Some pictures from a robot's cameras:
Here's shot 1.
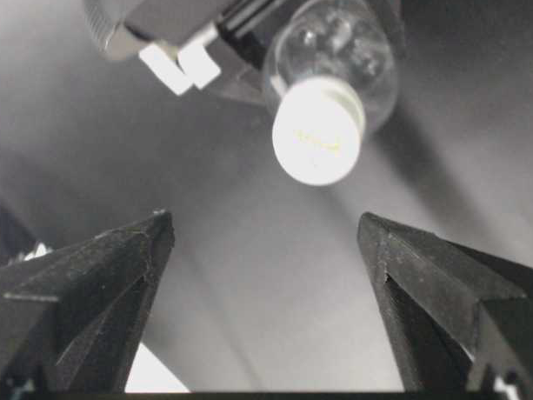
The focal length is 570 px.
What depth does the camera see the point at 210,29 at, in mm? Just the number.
296

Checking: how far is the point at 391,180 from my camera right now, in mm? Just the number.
416

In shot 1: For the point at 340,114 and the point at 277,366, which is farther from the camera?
point at 277,366

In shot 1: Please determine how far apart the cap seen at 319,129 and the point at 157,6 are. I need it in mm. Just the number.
68

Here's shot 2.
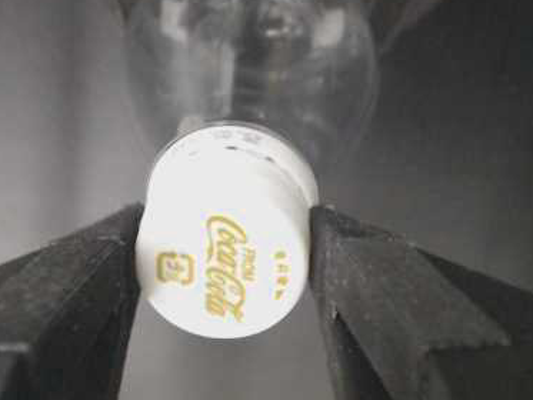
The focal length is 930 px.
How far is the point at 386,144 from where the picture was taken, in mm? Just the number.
373

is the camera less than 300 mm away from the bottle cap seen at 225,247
yes

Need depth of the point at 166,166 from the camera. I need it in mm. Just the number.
180

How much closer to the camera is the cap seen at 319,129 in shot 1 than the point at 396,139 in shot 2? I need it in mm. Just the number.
173

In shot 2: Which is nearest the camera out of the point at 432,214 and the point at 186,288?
point at 186,288

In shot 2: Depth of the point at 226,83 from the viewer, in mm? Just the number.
213

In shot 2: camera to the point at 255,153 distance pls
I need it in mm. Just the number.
179

